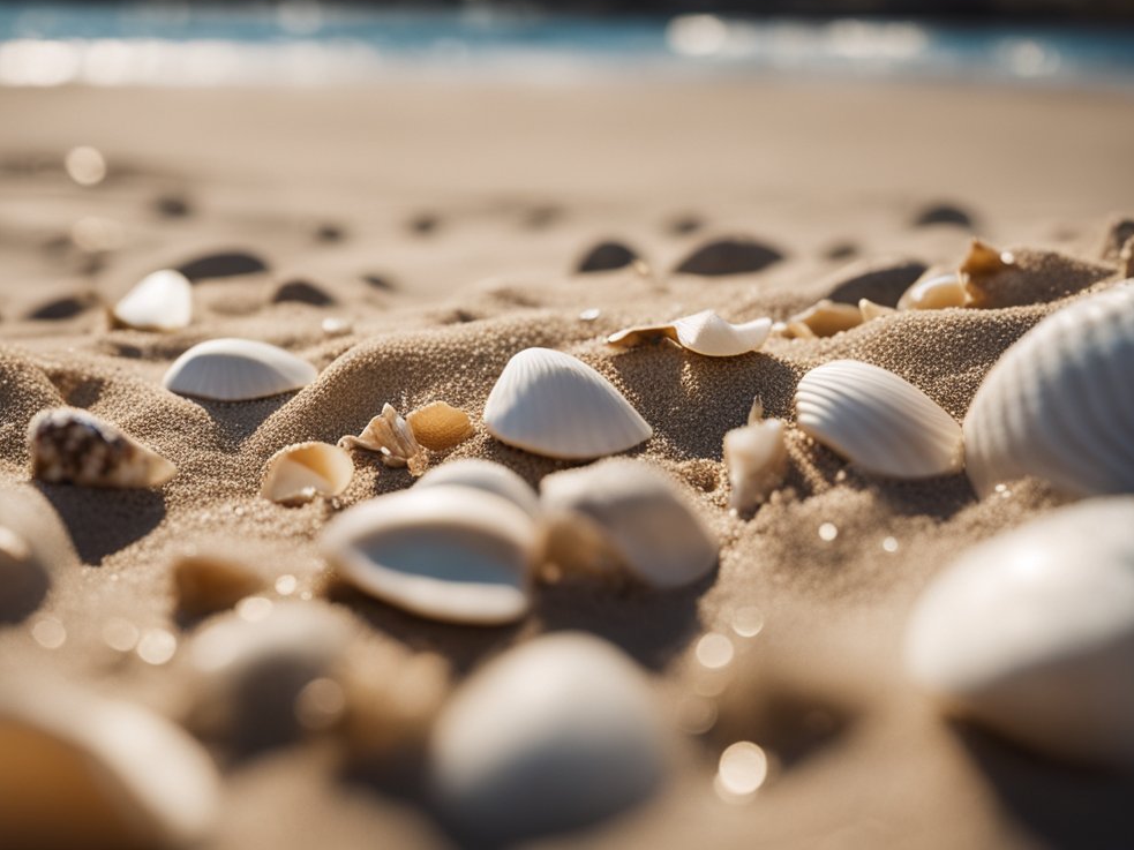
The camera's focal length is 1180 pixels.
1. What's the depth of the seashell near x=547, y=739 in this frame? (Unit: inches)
6.2 in
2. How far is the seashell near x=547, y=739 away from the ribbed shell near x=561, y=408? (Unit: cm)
11.1 cm
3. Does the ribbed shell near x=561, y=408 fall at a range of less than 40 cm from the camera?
Yep
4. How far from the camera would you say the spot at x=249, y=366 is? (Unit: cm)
31.0 cm
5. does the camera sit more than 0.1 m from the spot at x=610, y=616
Yep
